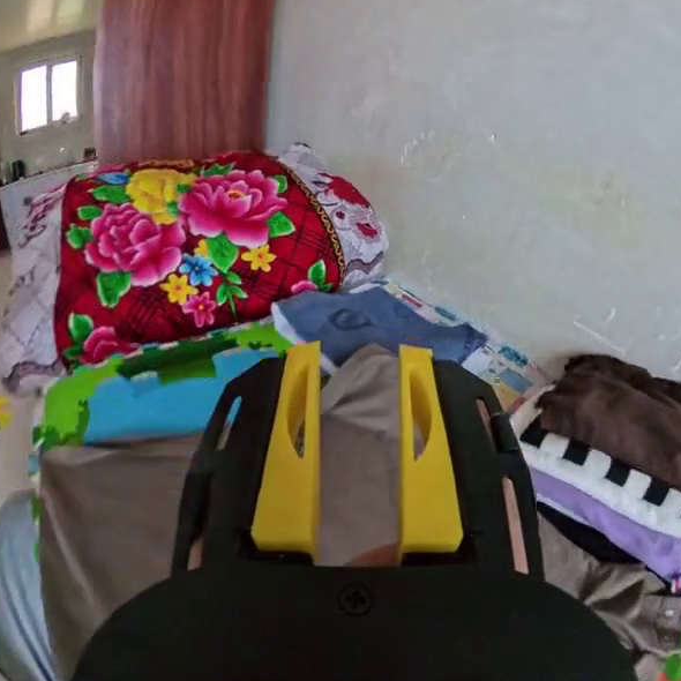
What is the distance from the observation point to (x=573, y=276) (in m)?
0.535

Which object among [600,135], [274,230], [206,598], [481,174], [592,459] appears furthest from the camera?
[274,230]

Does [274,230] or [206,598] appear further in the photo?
[274,230]

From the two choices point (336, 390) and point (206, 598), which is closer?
point (206, 598)

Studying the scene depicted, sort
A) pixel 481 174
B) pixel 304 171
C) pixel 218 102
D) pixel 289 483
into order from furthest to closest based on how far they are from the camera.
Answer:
pixel 218 102
pixel 304 171
pixel 481 174
pixel 289 483

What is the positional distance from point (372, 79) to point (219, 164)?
0.500 meters

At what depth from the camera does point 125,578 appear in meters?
0.257

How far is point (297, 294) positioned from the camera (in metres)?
0.726

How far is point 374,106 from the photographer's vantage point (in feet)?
2.551

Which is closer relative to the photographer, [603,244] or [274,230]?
[603,244]

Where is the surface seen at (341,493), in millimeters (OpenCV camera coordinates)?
(0, 198, 394)

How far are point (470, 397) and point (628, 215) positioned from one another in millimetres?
615

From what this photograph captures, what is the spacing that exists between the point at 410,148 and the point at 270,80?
2.763 ft

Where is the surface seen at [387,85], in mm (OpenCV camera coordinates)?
(118, -685, 718)

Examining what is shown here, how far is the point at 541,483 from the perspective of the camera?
14.51 inches

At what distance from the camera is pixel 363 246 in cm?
83.1

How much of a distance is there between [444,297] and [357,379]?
424mm

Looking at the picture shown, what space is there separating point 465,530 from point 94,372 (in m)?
0.672

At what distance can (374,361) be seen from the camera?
522 mm

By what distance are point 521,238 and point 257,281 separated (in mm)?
569

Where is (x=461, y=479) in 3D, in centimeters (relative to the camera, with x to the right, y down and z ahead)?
(2.8, 3.2, 6.8)

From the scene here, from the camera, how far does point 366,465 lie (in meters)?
0.434

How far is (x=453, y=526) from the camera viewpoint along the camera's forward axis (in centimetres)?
5.9
